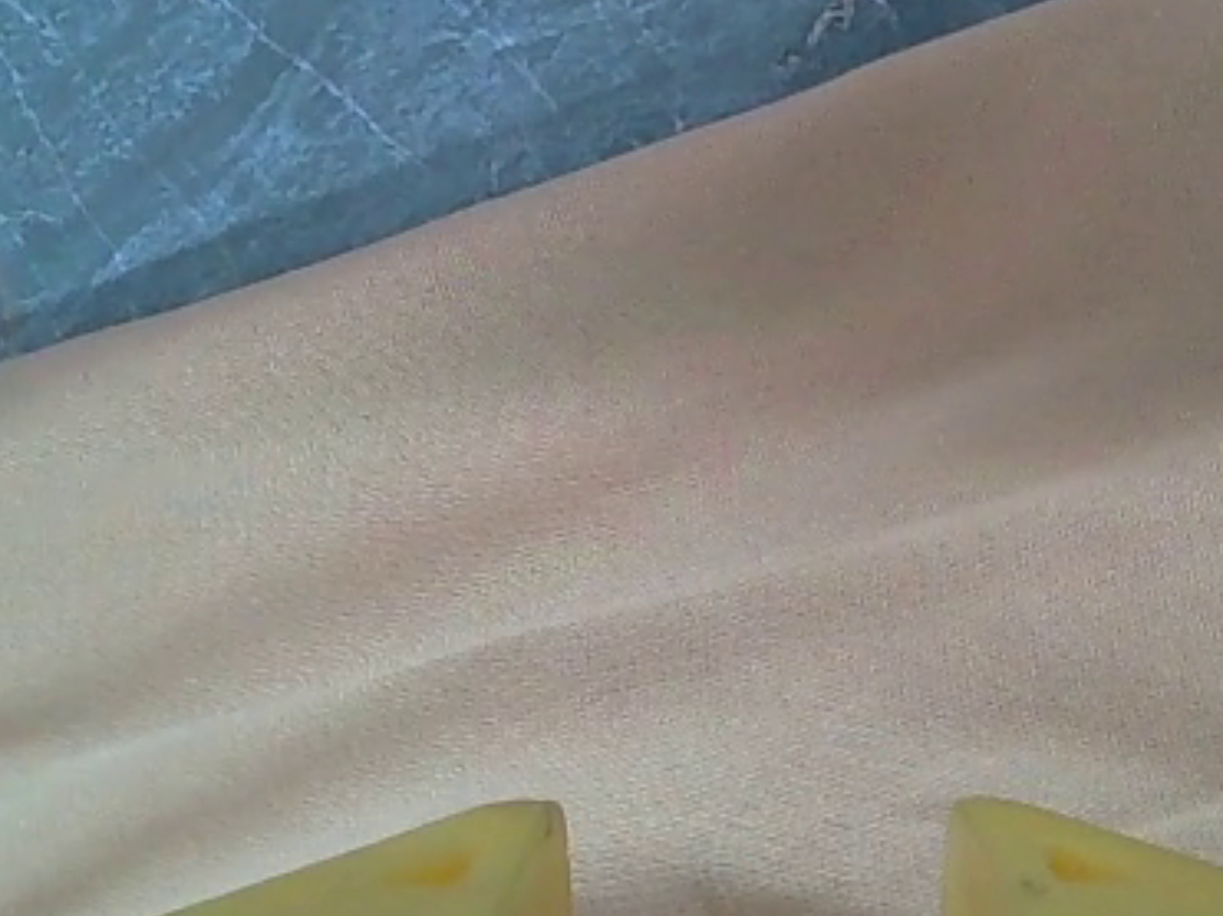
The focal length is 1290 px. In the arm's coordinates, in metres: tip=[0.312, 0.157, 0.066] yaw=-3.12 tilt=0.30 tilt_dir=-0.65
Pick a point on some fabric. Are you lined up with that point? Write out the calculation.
Fabric: pixel (1194, 410)
Where the gripper would land: (866, 578)
Error right in the picture ~ 0.032 m
Error up in the picture ~ 0.020 m
Picture right, in the arm's axes = (cos(yaw), sin(yaw)) = (cos(-3.12), sin(-3.12)) = (-1.000, -0.022)
Picture up, in the arm's axes = (-sin(yaw), cos(yaw)) = (0.022, -1.000)
Move = error right * picture right + error up * picture up = 0.032 * (-1.000, -0.022) + 0.020 * (0.022, -1.000) = (-0.032, -0.021) m
New position = tip + move = (0.312, 0.157) + (-0.032, -0.021) = (0.280, 0.136) m
Distance to move = sqrt((-0.032)**2 + (-0.021)**2) = 0.038 m
Lined up (within 0.02 m)? 0.038 >= 0.02, so no
